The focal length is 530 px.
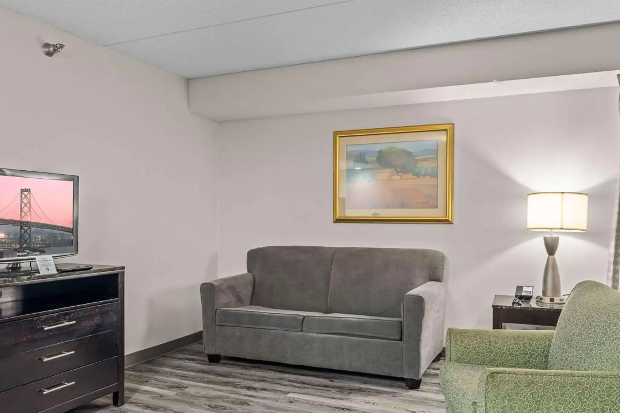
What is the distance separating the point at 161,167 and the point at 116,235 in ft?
2.53

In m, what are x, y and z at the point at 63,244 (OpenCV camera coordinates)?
(-1.50, 0.23, 3.20)

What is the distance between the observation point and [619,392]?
1907 mm

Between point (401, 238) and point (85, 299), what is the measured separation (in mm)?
2609

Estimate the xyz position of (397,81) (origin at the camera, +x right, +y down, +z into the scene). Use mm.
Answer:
(662, -952, 4080)

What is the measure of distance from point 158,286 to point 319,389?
5.51 ft

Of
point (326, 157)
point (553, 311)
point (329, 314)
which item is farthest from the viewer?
point (326, 157)

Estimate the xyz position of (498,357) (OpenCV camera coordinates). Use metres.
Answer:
(0.91, 0.73, 2.55)

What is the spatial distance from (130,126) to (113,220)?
0.77 metres

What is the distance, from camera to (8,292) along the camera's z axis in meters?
2.73

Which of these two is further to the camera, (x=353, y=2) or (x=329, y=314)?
(x=329, y=314)

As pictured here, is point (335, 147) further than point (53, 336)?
Yes

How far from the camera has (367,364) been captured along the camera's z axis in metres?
3.70

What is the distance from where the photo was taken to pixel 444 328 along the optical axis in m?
4.33

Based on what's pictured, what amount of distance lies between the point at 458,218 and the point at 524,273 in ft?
2.19

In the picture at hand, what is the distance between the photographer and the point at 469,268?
4.36 metres

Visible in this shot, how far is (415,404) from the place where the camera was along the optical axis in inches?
130

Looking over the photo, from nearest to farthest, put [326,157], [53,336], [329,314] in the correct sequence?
1. [53,336]
2. [329,314]
3. [326,157]

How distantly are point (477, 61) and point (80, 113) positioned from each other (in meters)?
2.84

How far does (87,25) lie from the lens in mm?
3490

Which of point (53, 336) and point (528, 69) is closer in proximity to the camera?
point (53, 336)

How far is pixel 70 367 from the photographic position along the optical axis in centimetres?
291

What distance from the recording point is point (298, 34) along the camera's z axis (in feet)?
12.2
